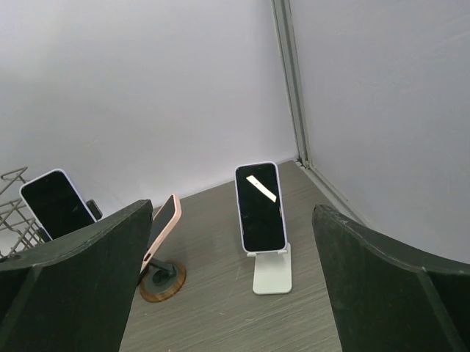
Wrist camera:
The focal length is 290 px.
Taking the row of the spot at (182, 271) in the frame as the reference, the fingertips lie above it.
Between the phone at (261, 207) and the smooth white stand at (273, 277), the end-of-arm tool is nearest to the phone.
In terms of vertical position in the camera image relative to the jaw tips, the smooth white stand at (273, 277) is further down.
